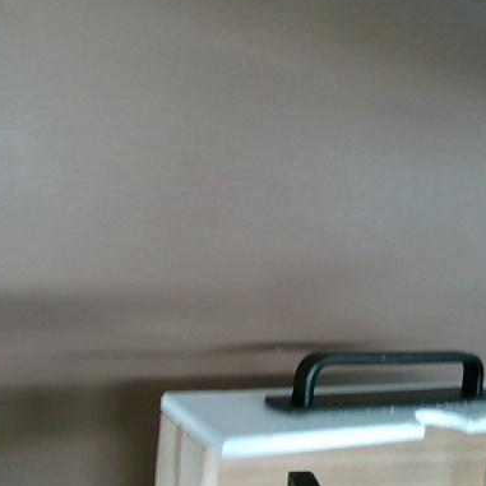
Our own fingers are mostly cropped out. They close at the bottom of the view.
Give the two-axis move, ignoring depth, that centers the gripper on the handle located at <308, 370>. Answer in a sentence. Move 0.093 m to the right and 0.001 m up to align with the handle located at <308, 370>.
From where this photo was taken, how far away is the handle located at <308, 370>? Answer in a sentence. It's about 0.309 m away.
